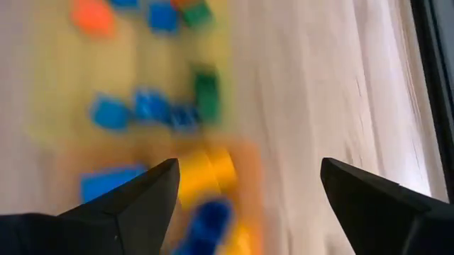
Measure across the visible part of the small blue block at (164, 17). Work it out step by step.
True size ≈ 3.6 cm
Edges: (148, 17), (177, 17)
Size in pixels = 177 − 148 = 29 px
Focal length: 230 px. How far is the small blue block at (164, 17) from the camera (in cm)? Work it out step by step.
Distance from the camera = focal length × true size ÷ size in pixels = 230 × 3.6 ÷ 29 = 28.6 cm
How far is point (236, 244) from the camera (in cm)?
20.9
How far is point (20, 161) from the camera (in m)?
0.252
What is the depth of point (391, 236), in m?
0.067
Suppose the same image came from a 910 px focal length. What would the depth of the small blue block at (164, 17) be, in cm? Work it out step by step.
Distance from the camera = focal length × true size ÷ size in pixels = 910 × 3.6 ÷ 29 = 113.0 cm
